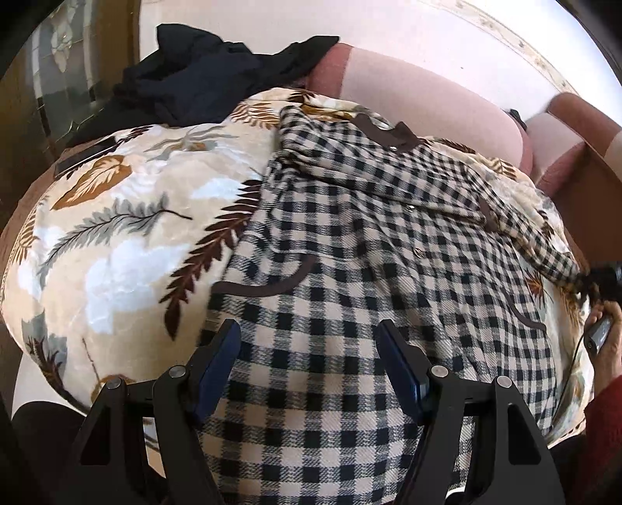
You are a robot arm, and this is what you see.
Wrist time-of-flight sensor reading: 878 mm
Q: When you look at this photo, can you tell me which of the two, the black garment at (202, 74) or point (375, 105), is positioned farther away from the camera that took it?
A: Point (375, 105) is deeper.
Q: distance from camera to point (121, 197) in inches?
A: Point (121, 197) sits about 9.2 inches away.
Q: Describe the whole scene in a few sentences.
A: A black and white checkered garment with brown trim is spread out on a cream surface with a leaf pattern, with a crumpled black cloth at the back left. Two pairs of dark gripper jaws reach in from the bottom, and a person's hand holding a dark device is visible at the right edge. Behind the fabric are pink and brown padded shapes.
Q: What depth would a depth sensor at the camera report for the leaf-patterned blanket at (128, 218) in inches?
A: It's about 8.4 inches away.
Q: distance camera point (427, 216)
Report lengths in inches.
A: Depth: 11.7 inches.
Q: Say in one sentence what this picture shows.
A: Two dark grippers are poised over a checkered garment lying on leaf-patterned fabric.
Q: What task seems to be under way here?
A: It looks like a checkered garment is being laid out or folded with two grippers.
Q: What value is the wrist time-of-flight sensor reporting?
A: The wrist time-of-flight sensor is reporting 878 mm.
